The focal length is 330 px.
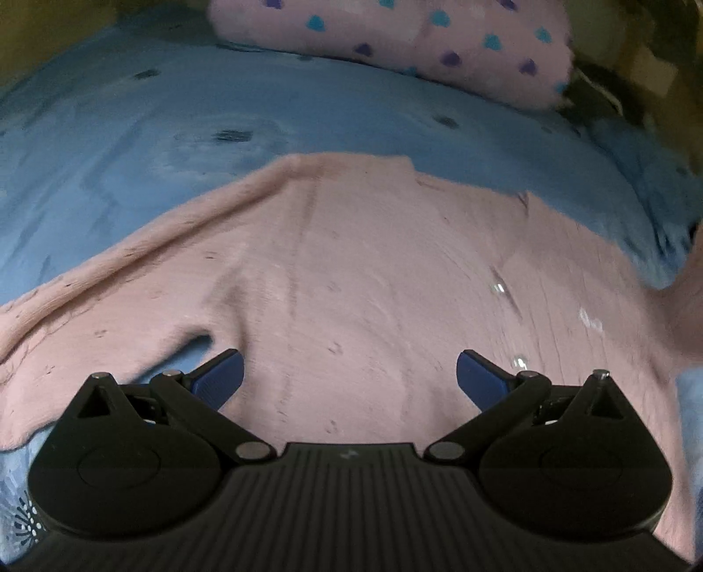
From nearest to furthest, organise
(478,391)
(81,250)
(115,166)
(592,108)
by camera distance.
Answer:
(478,391) → (81,250) → (115,166) → (592,108)

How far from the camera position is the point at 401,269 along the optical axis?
25.1 centimetres

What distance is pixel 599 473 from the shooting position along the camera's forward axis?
0.134 feet

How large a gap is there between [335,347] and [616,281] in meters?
0.34

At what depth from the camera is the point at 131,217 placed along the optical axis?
0.24 m

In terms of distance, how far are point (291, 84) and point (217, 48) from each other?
1.158 ft

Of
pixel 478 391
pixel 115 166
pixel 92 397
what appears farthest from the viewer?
pixel 115 166

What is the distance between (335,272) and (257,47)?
682 mm

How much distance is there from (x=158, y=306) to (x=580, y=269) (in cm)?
39.5

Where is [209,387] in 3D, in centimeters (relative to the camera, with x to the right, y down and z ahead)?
(-5.0, 4.0, 10.5)

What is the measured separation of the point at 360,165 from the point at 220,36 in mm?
636

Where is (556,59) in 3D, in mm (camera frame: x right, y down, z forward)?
(469, -494, 516)

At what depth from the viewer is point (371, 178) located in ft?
1.03

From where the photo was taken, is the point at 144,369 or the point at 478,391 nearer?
the point at 478,391

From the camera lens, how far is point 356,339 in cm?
20.5

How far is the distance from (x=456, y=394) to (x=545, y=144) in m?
0.62

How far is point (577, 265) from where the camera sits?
30.0 centimetres

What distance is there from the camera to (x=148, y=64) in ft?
1.72

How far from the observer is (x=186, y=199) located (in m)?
0.27

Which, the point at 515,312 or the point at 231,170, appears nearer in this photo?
the point at 515,312

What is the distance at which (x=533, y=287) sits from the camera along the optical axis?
0.27 m

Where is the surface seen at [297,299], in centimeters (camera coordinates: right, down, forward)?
(-3.6, 1.5, 21.5)

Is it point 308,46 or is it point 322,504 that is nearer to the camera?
point 322,504
